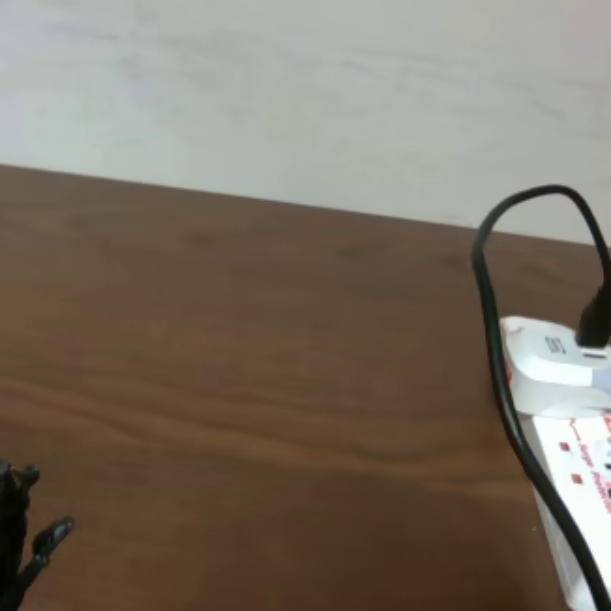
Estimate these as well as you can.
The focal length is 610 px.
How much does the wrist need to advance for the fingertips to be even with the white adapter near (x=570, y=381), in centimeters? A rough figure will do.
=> 21 centimeters.
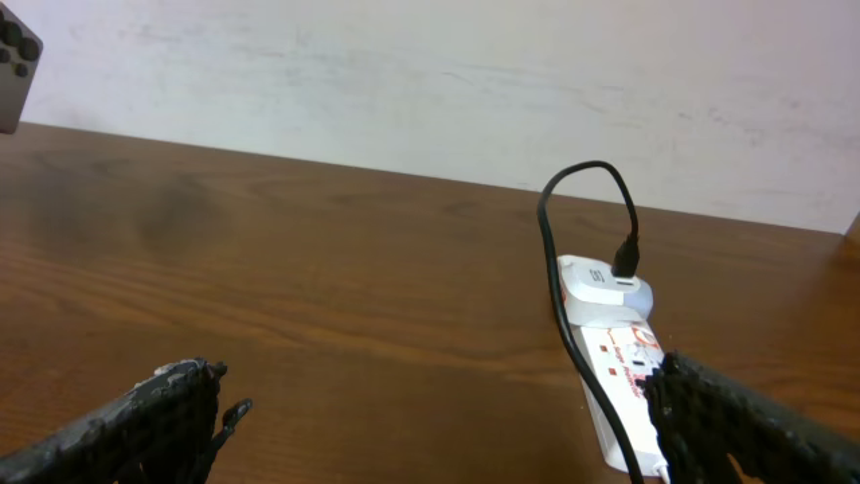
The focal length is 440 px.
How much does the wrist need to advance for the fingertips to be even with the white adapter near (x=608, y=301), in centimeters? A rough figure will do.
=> 21 centimeters.
